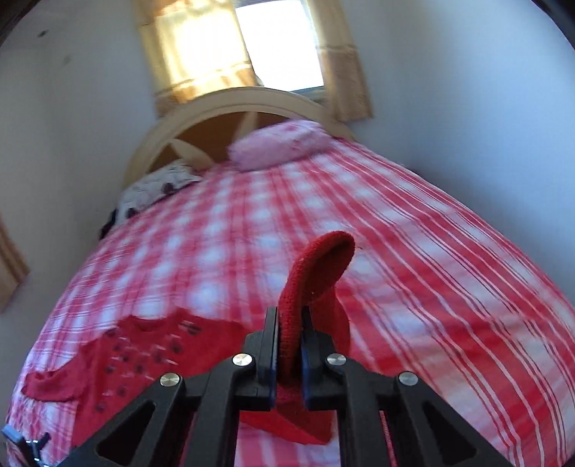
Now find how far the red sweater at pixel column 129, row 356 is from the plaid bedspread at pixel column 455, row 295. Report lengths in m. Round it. 0.65 m
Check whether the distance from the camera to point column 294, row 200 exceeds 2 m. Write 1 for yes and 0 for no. 0
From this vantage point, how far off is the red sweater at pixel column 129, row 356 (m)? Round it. 0.36 m
